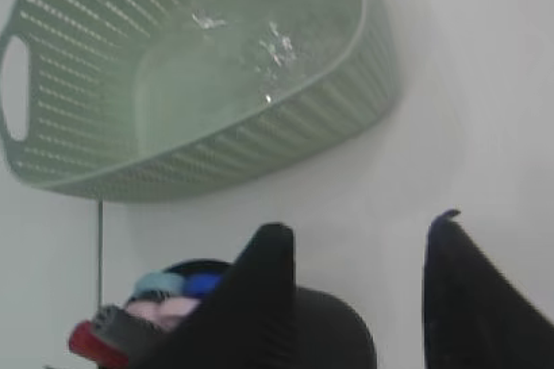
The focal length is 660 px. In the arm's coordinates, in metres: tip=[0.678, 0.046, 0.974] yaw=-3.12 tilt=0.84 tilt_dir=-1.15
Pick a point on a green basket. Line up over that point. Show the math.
Green basket: pixel (49, 8)
Going straight down, the gripper lands at: (540, 332)
Error right in the picture: about -0.264 m
Error up in the picture: about 0.186 m
Picture right, in the arm's axes = (cos(yaw), sin(yaw)) = (cos(-3.12), sin(-3.12)) = (-1.000, -0.022)
Picture up, in the arm's axes = (-sin(yaw), cos(yaw)) = (0.022, -1.000)
Move = error right * picture right + error up * picture up = -0.264 * (-1.000, -0.022) + 0.186 * (0.022, -1.000) = (0.268, -0.180) m
New position = tip + move = (0.678, 0.046) + (0.268, -0.180) = (0.946, -0.134) m
Length of the move = sqrt(0.268^2 + (-0.180)^2) = 0.323 m
Lined up to begin with (within 0.02 m)? 0.323 >= 0.02, so no
